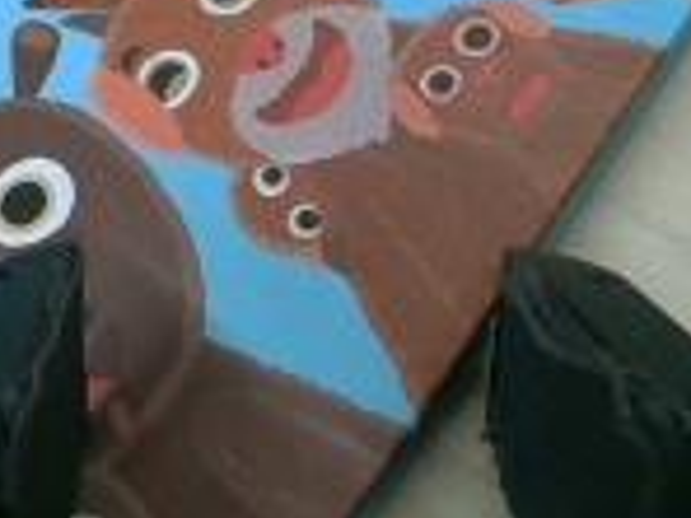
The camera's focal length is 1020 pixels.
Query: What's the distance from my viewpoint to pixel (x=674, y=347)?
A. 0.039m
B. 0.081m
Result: B.
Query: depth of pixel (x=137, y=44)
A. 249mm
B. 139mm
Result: B.
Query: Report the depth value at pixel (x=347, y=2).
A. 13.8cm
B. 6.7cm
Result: A.
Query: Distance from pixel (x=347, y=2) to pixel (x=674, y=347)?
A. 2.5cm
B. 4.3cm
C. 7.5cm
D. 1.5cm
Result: C.
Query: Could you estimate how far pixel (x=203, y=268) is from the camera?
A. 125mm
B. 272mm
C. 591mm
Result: A.
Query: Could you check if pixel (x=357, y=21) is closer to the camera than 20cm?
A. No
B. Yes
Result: B.
